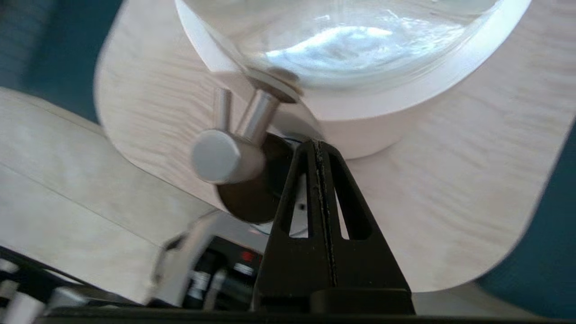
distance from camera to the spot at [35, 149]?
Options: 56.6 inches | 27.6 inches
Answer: 56.6 inches
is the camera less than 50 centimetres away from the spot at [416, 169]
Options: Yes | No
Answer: Yes
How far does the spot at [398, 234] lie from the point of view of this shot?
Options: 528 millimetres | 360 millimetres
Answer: 360 millimetres
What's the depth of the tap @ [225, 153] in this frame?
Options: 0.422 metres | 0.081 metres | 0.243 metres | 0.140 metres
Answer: 0.140 metres
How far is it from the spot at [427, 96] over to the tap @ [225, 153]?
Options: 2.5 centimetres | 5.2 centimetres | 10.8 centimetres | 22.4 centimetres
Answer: 10.8 centimetres
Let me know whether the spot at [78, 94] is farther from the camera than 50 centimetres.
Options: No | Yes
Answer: Yes
